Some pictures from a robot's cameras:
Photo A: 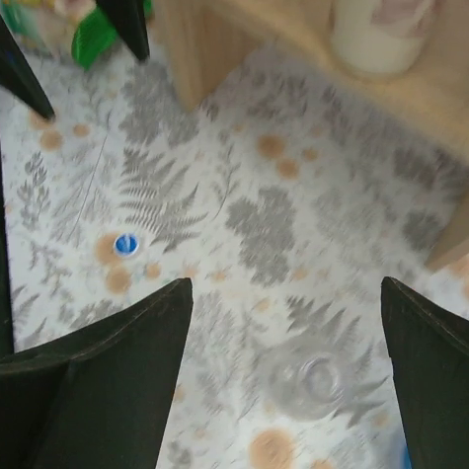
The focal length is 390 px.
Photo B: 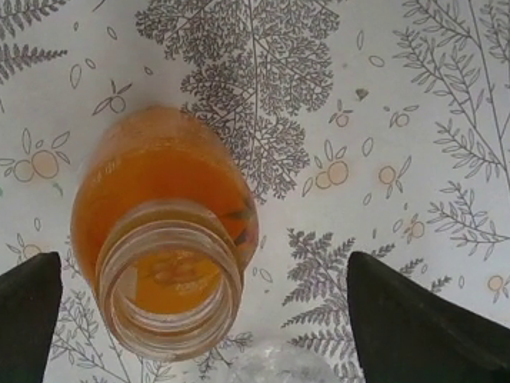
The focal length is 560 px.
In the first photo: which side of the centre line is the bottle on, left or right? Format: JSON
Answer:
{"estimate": "right"}
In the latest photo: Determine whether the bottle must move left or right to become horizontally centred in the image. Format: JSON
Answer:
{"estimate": "right"}
